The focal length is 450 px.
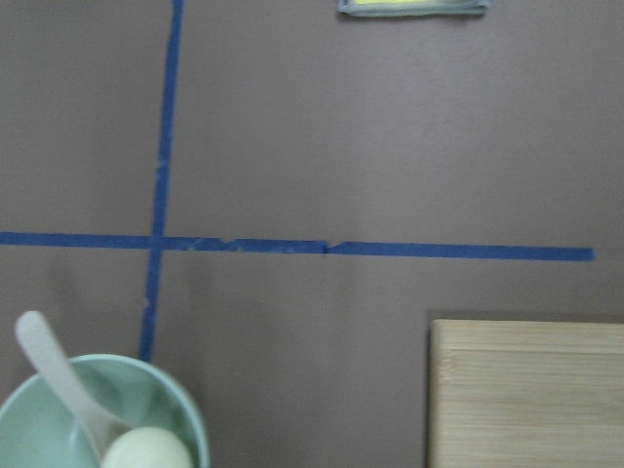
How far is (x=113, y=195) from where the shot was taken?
345 millimetres

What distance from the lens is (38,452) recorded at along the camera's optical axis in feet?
0.964

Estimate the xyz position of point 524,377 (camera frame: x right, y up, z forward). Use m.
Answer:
(0.143, -0.099, 0.305)

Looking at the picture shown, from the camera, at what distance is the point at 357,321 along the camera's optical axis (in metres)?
0.329

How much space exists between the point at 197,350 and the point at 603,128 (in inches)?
13.73

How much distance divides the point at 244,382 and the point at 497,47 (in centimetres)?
32.2

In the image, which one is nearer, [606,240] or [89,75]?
[606,240]

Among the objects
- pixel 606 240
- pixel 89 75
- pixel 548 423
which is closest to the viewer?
pixel 548 423

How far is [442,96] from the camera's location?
1.150 feet

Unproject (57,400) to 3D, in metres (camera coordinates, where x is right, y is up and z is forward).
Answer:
(-0.167, -0.110, 0.294)

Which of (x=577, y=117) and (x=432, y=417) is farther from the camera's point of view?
(x=577, y=117)

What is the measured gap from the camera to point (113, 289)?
1.099 feet

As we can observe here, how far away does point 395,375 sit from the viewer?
32.3cm

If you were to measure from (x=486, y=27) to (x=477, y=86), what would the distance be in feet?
0.164

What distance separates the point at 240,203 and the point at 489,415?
0.755 ft

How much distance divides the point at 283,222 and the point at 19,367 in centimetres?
22.0

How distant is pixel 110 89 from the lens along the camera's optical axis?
356 millimetres

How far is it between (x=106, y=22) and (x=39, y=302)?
0.227 meters

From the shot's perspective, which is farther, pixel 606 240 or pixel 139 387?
pixel 606 240

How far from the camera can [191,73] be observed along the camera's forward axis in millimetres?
357

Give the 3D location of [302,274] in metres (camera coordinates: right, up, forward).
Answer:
(-0.008, -0.031, 0.334)

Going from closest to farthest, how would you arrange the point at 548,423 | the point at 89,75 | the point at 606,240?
the point at 548,423, the point at 606,240, the point at 89,75

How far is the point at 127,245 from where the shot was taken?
13.35 inches
